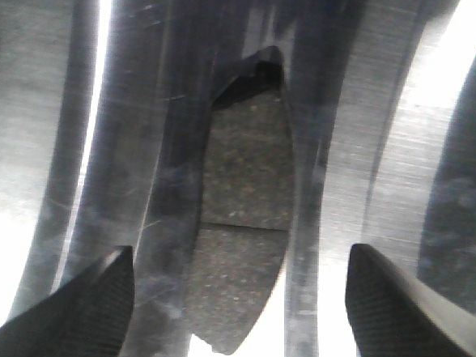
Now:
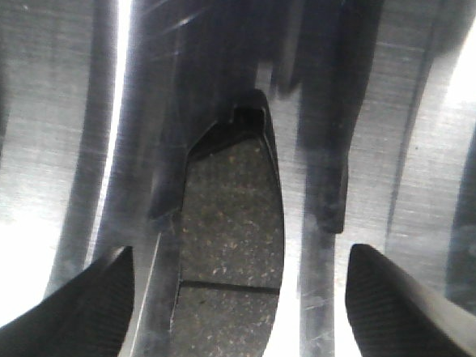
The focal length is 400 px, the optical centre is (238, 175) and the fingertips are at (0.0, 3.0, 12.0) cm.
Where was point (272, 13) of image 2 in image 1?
out of view
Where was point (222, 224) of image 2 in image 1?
[241, 170]
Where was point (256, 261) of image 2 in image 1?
[270, 204]
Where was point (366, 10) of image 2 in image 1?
out of view
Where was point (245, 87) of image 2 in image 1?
[265, 43]
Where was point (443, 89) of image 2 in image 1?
[432, 51]
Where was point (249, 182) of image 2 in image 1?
[269, 130]
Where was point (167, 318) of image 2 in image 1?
[182, 263]
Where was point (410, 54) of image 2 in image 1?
[403, 16]
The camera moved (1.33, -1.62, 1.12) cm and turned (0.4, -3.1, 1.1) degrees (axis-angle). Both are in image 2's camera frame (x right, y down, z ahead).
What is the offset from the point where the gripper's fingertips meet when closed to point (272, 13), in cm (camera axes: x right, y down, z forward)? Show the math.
Same point in image 1: out of view, so can't triangulate
Depth by eye ≈ 12.1 cm
Right of the camera = (x - centre x) × depth / focal length = (272 - 238) × 12.1 / 400 = 1.0 cm
Down from the camera = (y - centre y) × depth / focal length = (13 - 175) × 12.1 / 400 = -4.9 cm
From the fingertips = (right, down, depth) - fingertips = (1.0, -4.9, 12.1) - (0.0, 3.0, 12.0) = (1.0, -7.9, 0.1) cm
Between the fingers? no
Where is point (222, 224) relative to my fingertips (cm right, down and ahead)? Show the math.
Same point in image 1: (241, 170)
Lens distortion: small
Corrected for the turn = (241, 170) rotated by (-0.4, 3.1, -1.1) degrees = (263, 173)
Shift in y = 173 - 224 = -51 px
Pixels from centre = 173 - 175 = -2 px
Depth = (focal length × move down - pixels from centre × move ahead) / shift = (400 × (-1.62) - (-2) × 1.12) / (-51) = (-648 - (-2.24)) / (-51) = -645.76 / (-51) = 12.7 cm
Right of the camera = (x - centre x) × depth / focal length = (222 - 238) × 12.7 / 400 = -0.5 cm
Down from the camera = (y - centre y) × depth / focal length = (224 - 175) × 12.7 / 400 = 1.6 cm
From the fingertips = (right, down, depth) - fingertips = (-0.5, 1.6, 12.7) - (0.0, 3.0, 12.0) = (-0.5, -1.4, 0.7) cm
Between the fingers? maybe
